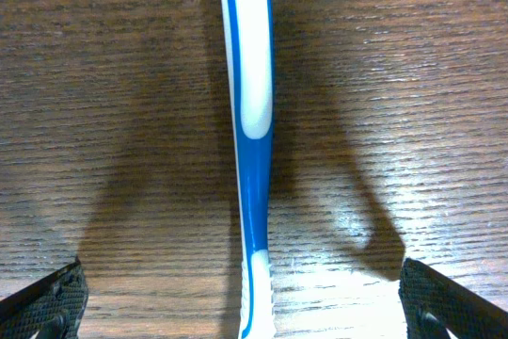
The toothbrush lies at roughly 6.3 centimetres from the camera.
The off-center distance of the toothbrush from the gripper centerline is 0.3 centimetres to the right.
